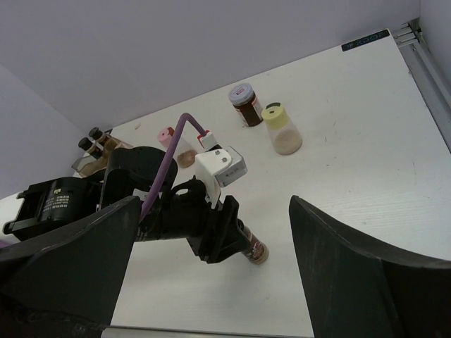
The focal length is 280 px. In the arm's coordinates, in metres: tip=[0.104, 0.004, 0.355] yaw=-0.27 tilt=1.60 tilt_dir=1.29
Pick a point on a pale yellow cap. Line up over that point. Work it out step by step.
Pale yellow cap: pixel (275, 115)
Where the gripper would land: (337, 329)
Offset right in the picture ≈ -0.009 m
Offset up in the picture ≈ 0.349 m
Picture right, in the arm's axes = (cos(yaw), sin(yaw)) = (cos(-0.27), sin(-0.27)) = (0.964, -0.267)
Picture up, in the arm's axes = (-sin(yaw), cos(yaw)) = (0.267, 0.964)
Move = offset right · picture right + offset up · picture up = -0.009 · (0.964, -0.267) + 0.349 · (0.267, 0.964) = (0.085, 0.339) m
New position = tip + move = (0.104, 0.004) + (0.085, 0.339) = (0.189, 0.343) m
Distance to move = √(0.085² + 0.339²) = 0.349 m
Lined up to begin with (within 0.02 m)? 0.349 ≥ 0.02, so no
